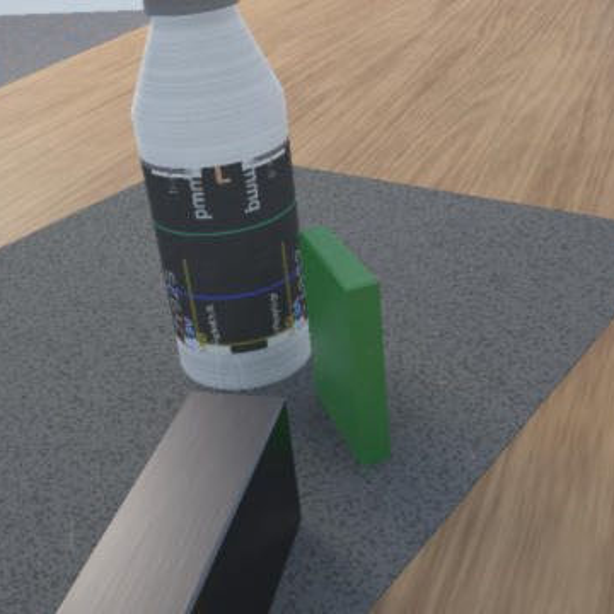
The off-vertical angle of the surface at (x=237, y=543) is 0°.
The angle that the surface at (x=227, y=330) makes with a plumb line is 0°.
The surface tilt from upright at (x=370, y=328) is 0°.
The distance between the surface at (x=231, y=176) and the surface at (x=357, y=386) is 3.0 inches.
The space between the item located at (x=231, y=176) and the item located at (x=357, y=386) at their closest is 0.6 inches.
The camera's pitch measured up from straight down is 61°.
